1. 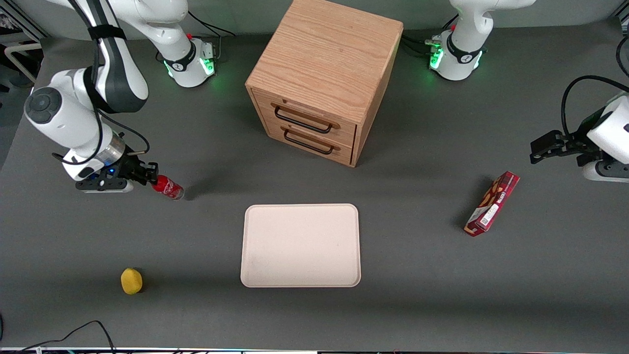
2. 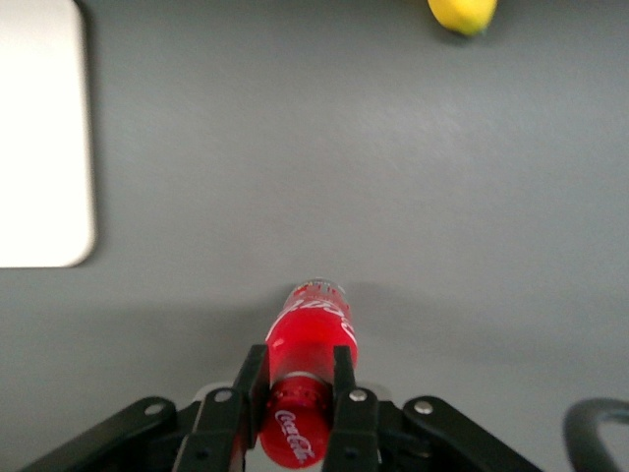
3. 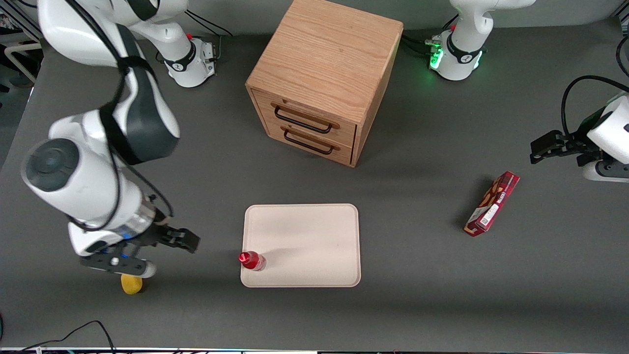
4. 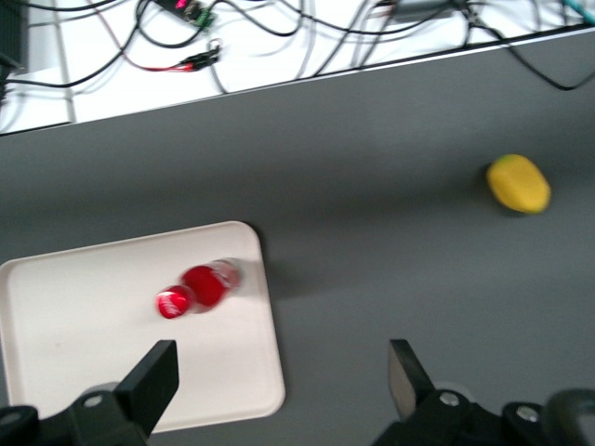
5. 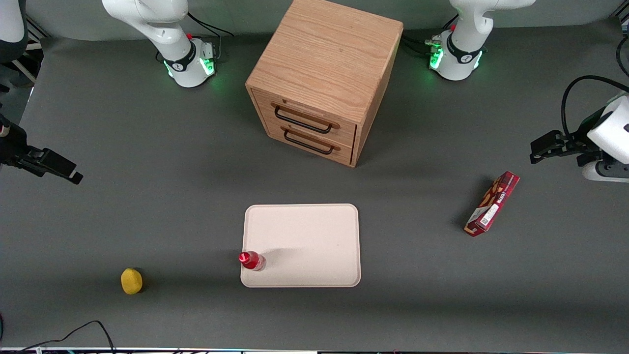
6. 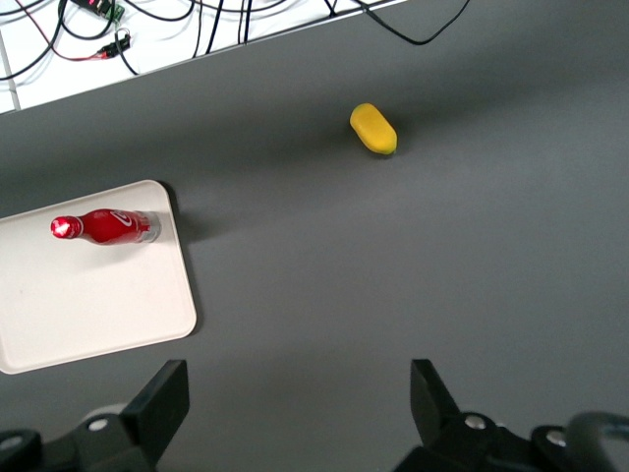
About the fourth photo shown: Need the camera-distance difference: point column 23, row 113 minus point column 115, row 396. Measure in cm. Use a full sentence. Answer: Depth-wise, point column 23, row 113 exceeds point column 115, row 396 by 41.5 cm.
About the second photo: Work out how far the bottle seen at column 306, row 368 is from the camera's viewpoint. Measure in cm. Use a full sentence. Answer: The z-distance from the camera to the bottle seen at column 306, row 368 is 14.7 cm.
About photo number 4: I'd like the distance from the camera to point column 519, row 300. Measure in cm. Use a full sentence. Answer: In camera coordinates, point column 519, row 300 has a depth of 47.9 cm.
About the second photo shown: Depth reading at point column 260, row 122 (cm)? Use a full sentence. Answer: Point column 260, row 122 has a depth from the camera of 36.1 cm.
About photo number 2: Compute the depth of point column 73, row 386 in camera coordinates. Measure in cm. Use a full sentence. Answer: From the look of it, point column 73, row 386 is 38.1 cm from the camera.
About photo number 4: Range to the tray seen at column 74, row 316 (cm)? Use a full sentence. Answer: The range from the camera to the tray seen at column 74, row 316 is 49.9 cm.
